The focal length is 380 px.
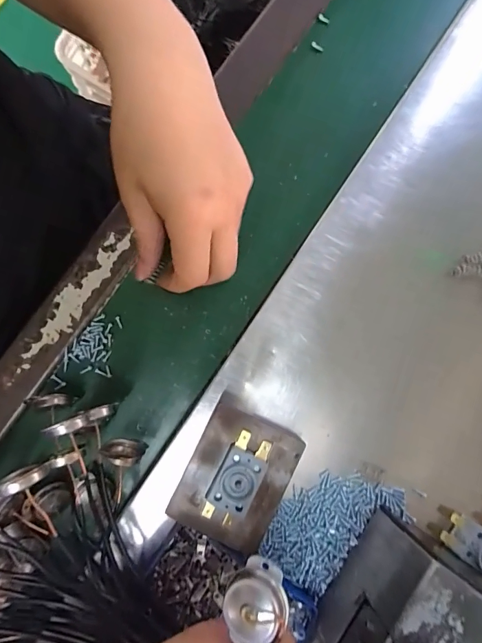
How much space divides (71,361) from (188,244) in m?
0.14

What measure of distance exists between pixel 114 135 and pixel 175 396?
0.18 metres

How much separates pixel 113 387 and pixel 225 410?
0.10 meters

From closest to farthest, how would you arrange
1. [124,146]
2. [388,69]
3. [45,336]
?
[124,146] < [45,336] < [388,69]

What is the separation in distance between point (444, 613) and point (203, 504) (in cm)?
14.4

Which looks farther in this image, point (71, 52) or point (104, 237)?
point (71, 52)

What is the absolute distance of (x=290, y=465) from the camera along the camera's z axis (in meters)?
0.25

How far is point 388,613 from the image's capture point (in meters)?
0.21

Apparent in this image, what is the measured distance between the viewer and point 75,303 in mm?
296

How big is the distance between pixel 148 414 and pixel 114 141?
189 mm

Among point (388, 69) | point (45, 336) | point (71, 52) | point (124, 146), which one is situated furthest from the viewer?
point (71, 52)

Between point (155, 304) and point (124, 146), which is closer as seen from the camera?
point (124, 146)

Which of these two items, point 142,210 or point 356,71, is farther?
point 356,71

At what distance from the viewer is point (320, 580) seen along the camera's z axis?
267 millimetres

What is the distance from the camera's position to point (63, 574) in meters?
0.25

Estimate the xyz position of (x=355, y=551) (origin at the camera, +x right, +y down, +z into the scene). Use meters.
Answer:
(0.080, 0.162, 0.269)

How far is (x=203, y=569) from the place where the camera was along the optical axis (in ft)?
0.86

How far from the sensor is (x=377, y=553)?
244 millimetres

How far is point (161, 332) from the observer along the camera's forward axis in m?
0.30

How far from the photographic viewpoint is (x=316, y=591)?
0.27m

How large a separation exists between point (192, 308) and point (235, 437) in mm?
108

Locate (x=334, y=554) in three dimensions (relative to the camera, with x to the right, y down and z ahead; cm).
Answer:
(6.6, 16.5, 26.9)

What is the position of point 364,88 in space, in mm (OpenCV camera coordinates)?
(105, -199, 330)
